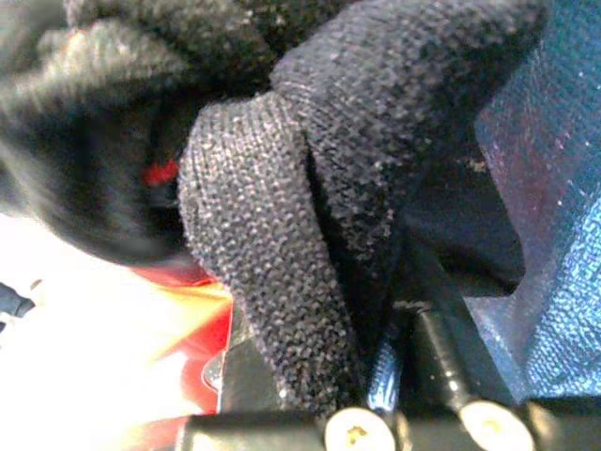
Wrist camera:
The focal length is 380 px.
> Point to any fabric.
x=282, y=234
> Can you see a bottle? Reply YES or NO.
NO
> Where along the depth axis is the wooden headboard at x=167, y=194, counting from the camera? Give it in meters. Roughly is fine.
I'd need a view that shows the wooden headboard, and this one doesn't.
